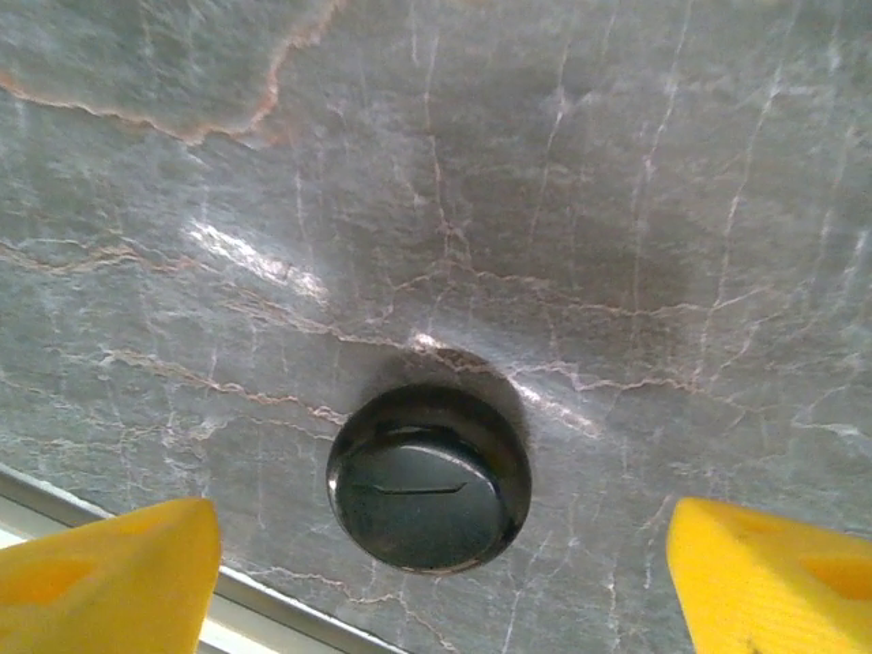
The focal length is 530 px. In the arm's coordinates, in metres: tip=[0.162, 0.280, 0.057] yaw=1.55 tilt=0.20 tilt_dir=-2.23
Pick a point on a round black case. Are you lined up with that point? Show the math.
Round black case: at (429, 477)
Going straight down, the gripper lands at: (461, 447)
Offset right in the picture ≈ -0.007 m
Offset up in the picture ≈ -0.007 m
Picture right, in the arm's axes = (cos(yaw), sin(yaw)) = (cos(1.55), sin(1.55)) = (0.021, 1.000)
Picture up, in the arm's axes = (-sin(yaw), cos(yaw)) = (-1.000, 0.021)
Move = offset right × picture right + offset up × picture up = -0.007 × (0.021, 1.000) + (-0.007) × (-1.000, 0.021) = (0.007, -0.007) m
New position = tip + move = (0.162, 0.280) + (0.007, -0.007) = (0.169, 0.273) m
Distance to move = √(0.007² + (-0.007)²) = 0.010 m
Lined up (within 0.02 m)? 0.010 < 0.02, so yes
